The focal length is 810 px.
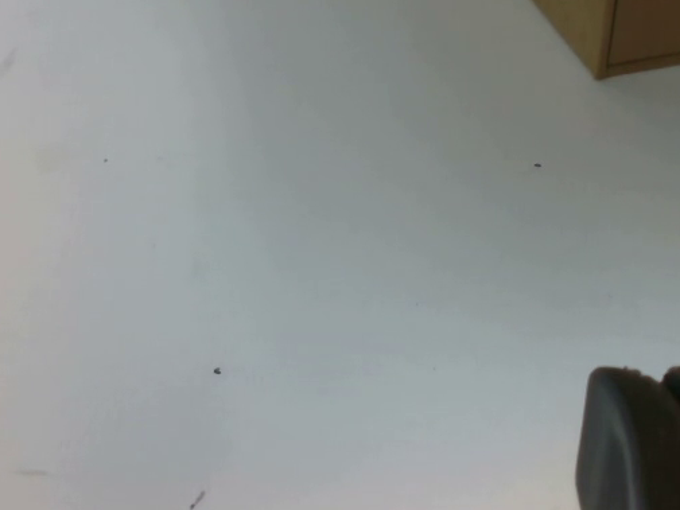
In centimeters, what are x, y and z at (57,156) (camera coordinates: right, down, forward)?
(-13.9, -4.8, 40.1)

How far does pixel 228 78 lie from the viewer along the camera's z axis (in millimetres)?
444

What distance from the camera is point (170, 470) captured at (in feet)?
0.85

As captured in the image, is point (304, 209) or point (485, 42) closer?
point (304, 209)

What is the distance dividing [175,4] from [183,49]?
0.06m

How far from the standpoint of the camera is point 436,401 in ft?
0.89

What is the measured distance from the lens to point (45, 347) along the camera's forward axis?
30.5cm

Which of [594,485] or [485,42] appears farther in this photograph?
[485,42]

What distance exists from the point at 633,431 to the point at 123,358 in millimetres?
231

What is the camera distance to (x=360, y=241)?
334 mm

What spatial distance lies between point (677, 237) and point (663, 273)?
0.88 inches

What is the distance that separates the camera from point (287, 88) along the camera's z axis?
43.1 centimetres

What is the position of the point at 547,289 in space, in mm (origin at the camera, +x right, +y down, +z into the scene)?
(77, 13, 305)

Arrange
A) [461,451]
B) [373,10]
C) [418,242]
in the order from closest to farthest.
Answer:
[461,451]
[418,242]
[373,10]

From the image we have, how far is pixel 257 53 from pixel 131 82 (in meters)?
0.07

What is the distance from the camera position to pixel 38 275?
1.103 feet

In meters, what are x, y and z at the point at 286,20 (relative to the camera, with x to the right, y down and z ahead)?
(-0.032, -0.140, 0.489)

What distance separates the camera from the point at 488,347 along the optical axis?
286mm

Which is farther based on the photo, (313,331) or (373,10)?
(373,10)

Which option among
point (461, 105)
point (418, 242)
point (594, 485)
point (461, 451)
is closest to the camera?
point (594, 485)

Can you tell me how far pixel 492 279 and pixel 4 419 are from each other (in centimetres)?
18.2

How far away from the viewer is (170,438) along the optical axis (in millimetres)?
270

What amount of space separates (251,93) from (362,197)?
11.1 cm
